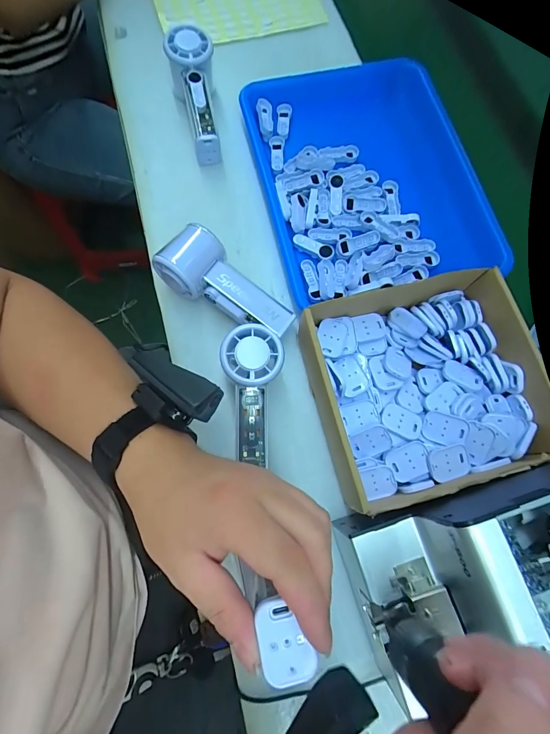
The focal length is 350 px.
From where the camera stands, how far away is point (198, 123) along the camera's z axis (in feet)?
1.383

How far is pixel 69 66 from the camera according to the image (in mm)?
669

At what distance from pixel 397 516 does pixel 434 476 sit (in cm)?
6.8

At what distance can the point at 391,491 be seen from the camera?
0.323 metres

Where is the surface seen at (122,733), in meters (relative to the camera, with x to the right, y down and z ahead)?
(-0.145, 0.349, 0.335)

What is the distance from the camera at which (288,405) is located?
1.246 feet

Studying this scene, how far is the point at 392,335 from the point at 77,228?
42.78 inches

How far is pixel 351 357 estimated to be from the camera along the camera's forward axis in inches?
13.89

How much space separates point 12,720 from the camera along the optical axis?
0.664 ft

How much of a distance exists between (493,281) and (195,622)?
0.494m

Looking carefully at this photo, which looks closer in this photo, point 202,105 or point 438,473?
point 438,473

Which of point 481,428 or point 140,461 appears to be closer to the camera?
point 140,461

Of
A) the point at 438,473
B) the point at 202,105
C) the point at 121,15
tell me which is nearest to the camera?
the point at 438,473

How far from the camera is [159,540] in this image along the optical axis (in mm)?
207

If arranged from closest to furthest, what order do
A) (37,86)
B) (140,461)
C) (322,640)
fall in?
(322,640) → (140,461) → (37,86)

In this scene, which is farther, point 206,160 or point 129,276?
point 129,276

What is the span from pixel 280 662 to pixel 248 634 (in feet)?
0.069

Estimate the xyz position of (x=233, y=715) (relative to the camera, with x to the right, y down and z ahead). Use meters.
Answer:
(-0.049, 0.413, 0.417)

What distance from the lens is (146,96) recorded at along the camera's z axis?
56.1 centimetres

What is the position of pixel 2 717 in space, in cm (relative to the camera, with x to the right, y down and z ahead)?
(-15.4, 19.8, 19.9)

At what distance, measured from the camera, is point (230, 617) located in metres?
0.184

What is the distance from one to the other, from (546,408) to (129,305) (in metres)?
1.193

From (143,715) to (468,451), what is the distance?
0.410m
